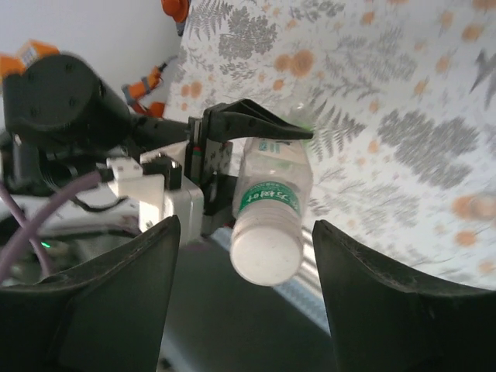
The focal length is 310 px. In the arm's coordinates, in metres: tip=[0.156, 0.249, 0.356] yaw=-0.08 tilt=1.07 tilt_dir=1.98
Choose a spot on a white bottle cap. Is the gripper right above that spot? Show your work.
White bottle cap: pixel (266, 252)
Spot straight below the gripper: (263, 221)
Offset right in the image ≈ 0.002 m
Offset up in the image ≈ -0.016 m
Image right, in the arm's axes = (cos(yaw), sin(yaw)) = (cos(-0.08), sin(-0.08)) = (0.997, -0.080)
Image up, in the arm's axes = (-sin(yaw), cos(yaw)) = (0.080, 0.997)
Move = offset right * image right + offset up * image up = 0.002 * (0.997, -0.080) + (-0.016) * (0.080, 0.997) = (0.001, -0.016) m
New position = tip + move = (0.156, 0.249) + (0.001, -0.016) = (0.157, 0.233) m
Distance to move = sqrt(0.001^2 + (-0.016)^2) = 0.016 m
Lined up (within 0.02 m)? 0.016 < 0.02, so yes
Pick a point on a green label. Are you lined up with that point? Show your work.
Green label: pixel (277, 191)
Spot straight below the gripper: (263, 221)
Offset right in the image ≈ -0.014 m (measured parallel to the ground, though from here the point appears right of the landing spot)
Offset up in the image ≈ 0.016 m
Image right, in the arm's axes = (cos(yaw), sin(yaw)) = (cos(-0.08), sin(-0.08)) = (0.997, -0.080)
Image up, in the arm's axes = (-sin(yaw), cos(yaw)) = (0.080, 0.997)
Move = offset right * image right + offset up * image up = -0.014 * (0.997, -0.080) + 0.016 * (0.080, 0.997) = (-0.013, 0.017) m
New position = tip + move = (0.156, 0.249) + (-0.013, 0.017) = (0.143, 0.266) m
Distance to move = sqrt((-0.013)^2 + 0.017^2) = 0.021 m
Lined up (within 0.02 m)? 0.021 >= 0.02, so no
